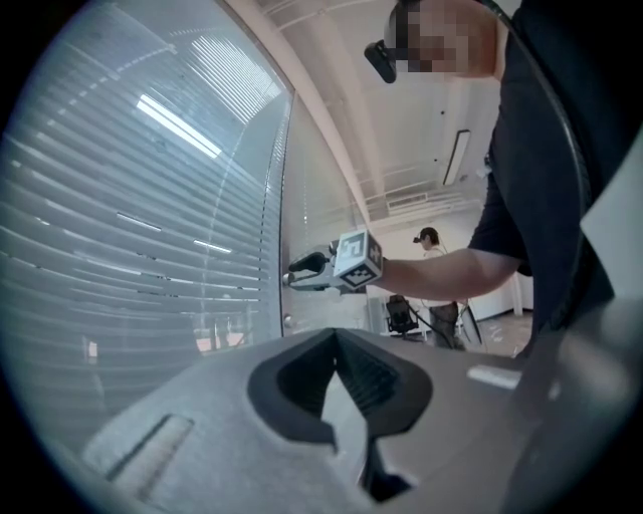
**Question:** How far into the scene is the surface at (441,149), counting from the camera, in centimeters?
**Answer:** 195 centimeters

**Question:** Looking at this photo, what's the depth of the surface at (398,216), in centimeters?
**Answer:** 302 centimeters

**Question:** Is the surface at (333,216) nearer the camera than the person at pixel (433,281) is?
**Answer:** No

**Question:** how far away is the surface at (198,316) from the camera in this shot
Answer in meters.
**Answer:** 0.18 meters

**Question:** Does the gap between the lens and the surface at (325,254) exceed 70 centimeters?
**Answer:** No

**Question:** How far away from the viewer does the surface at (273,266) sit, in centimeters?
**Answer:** 35 centimeters

